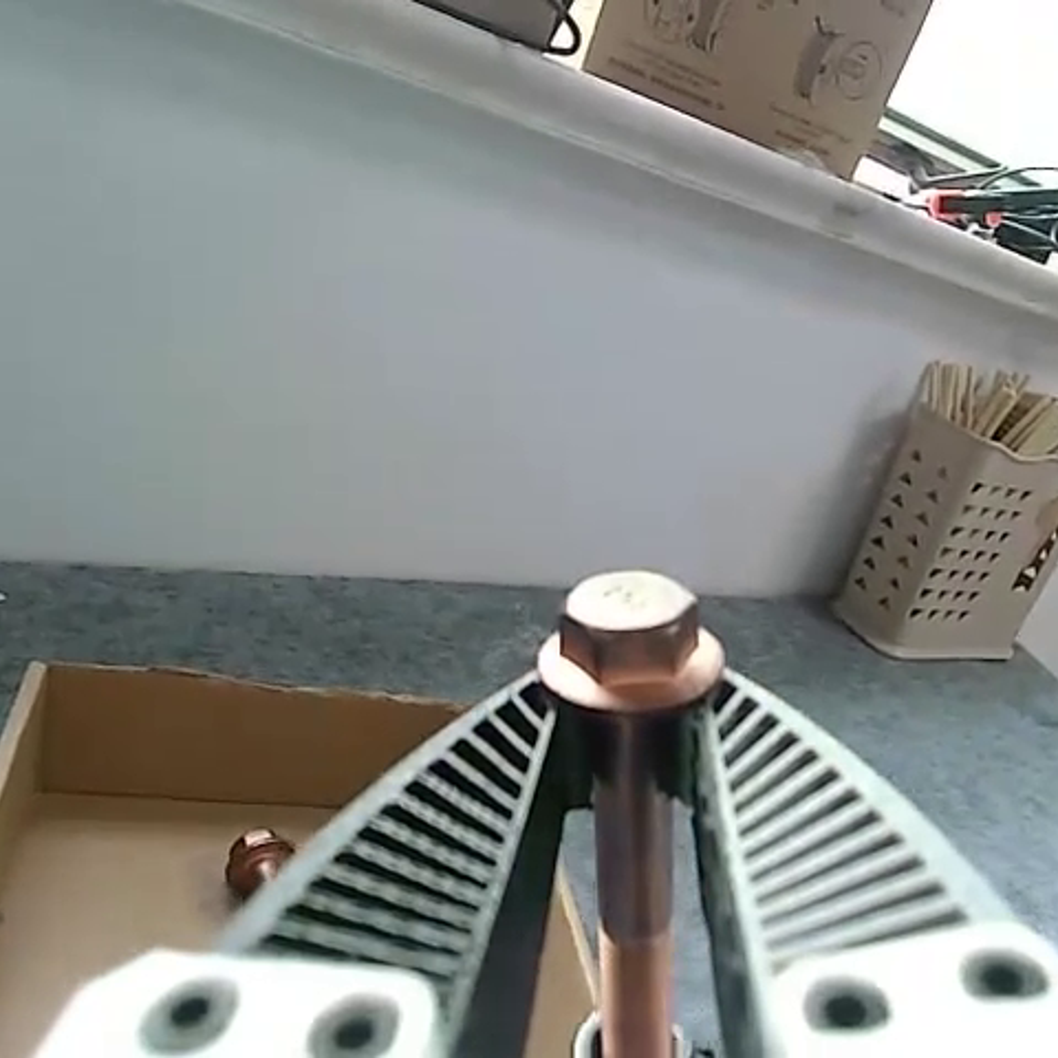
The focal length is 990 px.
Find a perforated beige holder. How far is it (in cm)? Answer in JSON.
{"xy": [970, 527], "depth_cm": 64.7}
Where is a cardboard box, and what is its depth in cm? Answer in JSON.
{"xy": [128, 772], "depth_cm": 32.9}
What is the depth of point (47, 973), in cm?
26.8
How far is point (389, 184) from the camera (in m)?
0.43
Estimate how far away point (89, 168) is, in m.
0.38
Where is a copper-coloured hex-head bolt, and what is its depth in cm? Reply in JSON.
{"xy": [261, 854], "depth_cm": 30.9}
